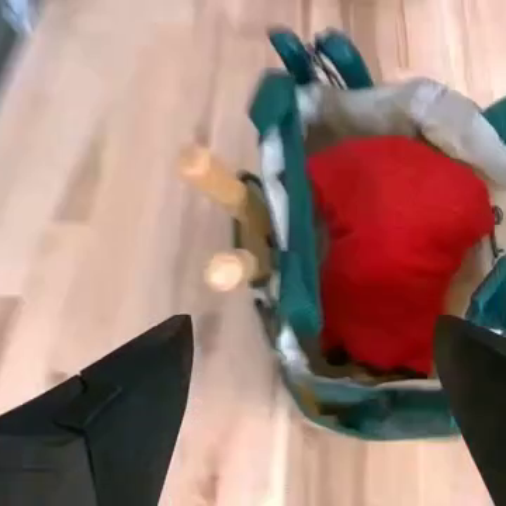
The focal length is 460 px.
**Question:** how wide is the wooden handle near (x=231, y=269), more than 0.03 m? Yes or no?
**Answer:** No

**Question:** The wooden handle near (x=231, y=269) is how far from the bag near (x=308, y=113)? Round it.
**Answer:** Roughly 0.12 m

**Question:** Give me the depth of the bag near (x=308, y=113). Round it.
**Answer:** Roughly 0.26 m

